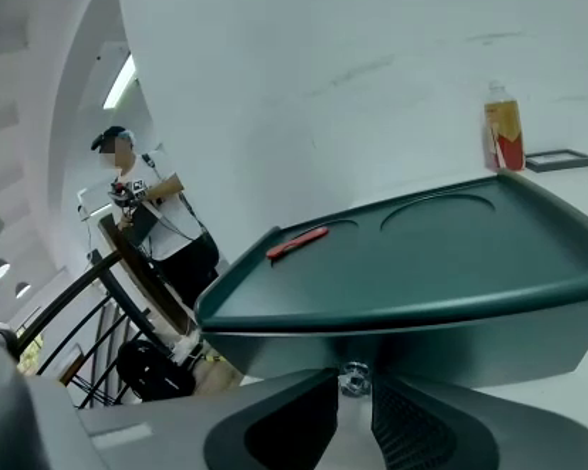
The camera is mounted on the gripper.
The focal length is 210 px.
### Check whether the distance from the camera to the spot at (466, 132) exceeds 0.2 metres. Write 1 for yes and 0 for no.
1

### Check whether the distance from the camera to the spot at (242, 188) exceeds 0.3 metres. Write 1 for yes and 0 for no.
1

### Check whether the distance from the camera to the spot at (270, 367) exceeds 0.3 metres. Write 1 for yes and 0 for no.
0

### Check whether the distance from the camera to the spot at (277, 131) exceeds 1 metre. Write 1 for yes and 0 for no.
0

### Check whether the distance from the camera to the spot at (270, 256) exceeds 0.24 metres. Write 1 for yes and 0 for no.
0

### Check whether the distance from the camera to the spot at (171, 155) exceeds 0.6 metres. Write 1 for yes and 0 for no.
1

